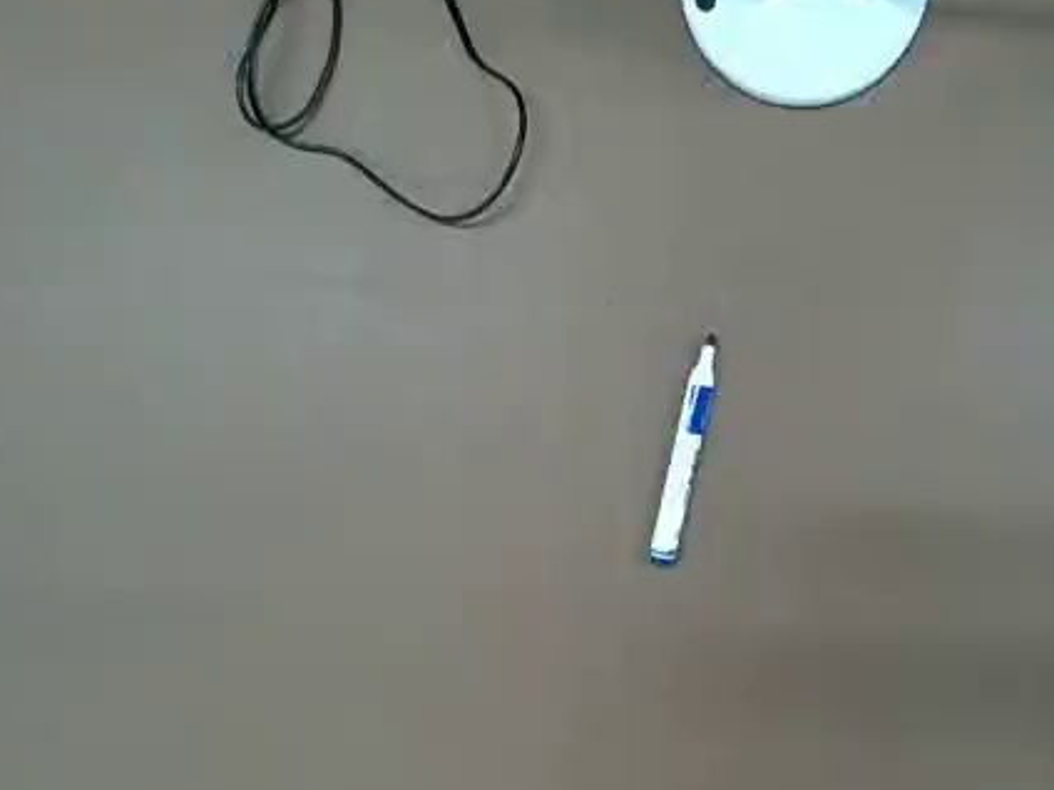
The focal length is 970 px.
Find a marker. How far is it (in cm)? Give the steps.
Position in the image: (684, 455)
Endpoints: (661, 565), (712, 335)
Size in the image = sqrt((712 - 661)^2 + (565 - 335)^2) = 236 px
True size: about 13.6 cm
Distance from the camera = focal length * true size / size in the image = 970 * 13.6 / 236 = 55.9 cm
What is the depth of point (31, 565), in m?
0.566
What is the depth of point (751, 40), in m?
0.533
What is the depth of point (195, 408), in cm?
55.8
